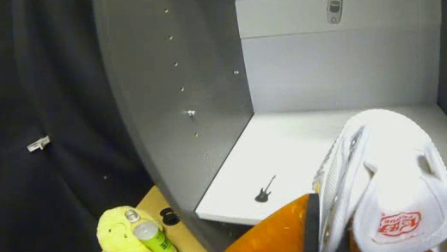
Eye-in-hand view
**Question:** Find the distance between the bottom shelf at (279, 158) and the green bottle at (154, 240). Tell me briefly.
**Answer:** Approximately 35.6 cm.

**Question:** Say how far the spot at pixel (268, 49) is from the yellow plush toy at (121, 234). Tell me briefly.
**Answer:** Somewhere around 58.6 cm.

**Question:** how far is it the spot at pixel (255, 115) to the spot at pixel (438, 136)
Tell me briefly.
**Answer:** Just about 31.9 cm.

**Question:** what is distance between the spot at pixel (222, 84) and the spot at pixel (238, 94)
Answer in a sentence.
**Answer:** It comes to 5.5 cm.

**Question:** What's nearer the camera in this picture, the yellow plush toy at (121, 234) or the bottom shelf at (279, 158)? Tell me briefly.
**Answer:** The bottom shelf, by the look of it.

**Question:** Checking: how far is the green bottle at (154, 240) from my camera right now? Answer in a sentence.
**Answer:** The green bottle at (154, 240) sits about 53.6 cm away.

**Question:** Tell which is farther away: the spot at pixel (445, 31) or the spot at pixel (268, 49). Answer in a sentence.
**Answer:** My answer is the spot at pixel (268, 49).

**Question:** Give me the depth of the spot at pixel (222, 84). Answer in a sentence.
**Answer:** I'd say 41.7 cm.

